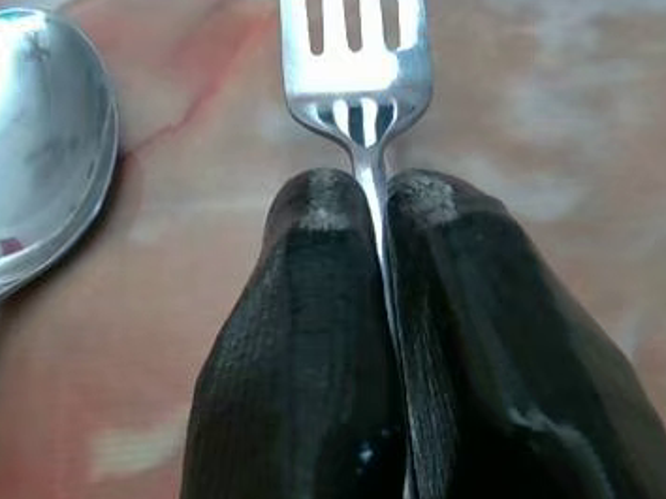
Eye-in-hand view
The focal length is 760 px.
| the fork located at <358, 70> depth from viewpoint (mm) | 138 |
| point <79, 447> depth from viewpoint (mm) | 105 |
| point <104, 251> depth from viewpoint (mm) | 125 |
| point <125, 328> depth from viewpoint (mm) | 116 |
